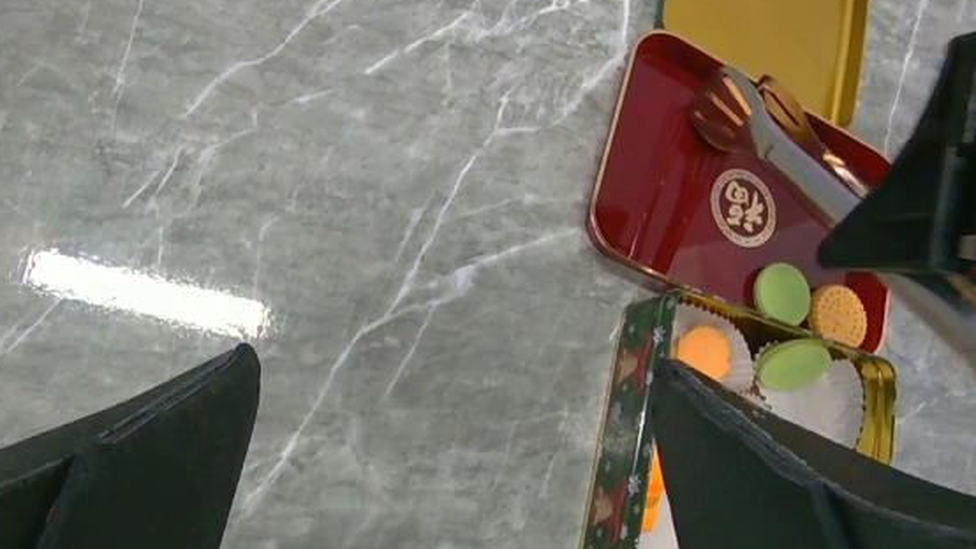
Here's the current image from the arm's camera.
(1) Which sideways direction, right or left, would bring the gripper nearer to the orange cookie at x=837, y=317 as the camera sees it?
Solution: right
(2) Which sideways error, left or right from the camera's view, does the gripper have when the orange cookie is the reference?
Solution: left
